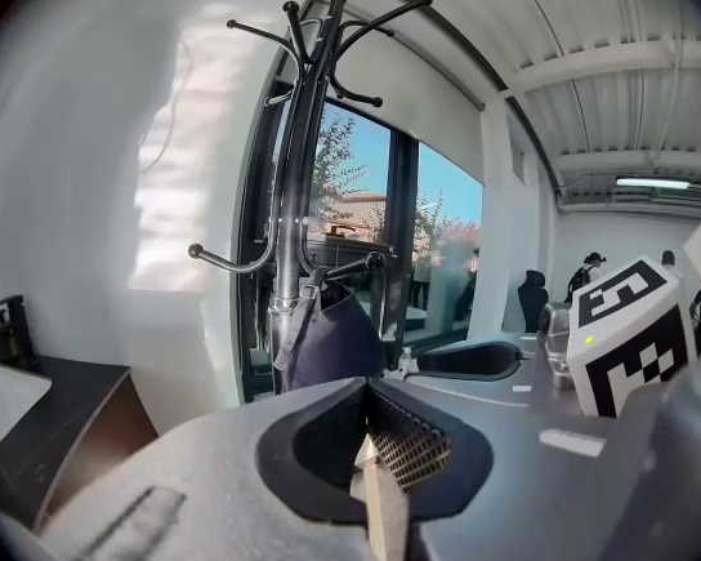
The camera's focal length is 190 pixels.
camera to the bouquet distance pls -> not in the image
